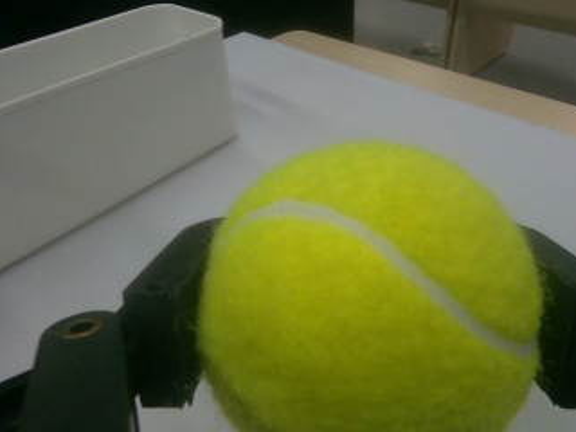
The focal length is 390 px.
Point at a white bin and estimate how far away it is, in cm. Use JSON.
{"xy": [85, 110], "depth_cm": 23.7}
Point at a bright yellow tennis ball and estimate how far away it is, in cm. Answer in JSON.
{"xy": [368, 321], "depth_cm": 5.1}
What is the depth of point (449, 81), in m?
0.467
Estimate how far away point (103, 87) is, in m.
0.238
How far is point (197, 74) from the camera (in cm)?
28.2
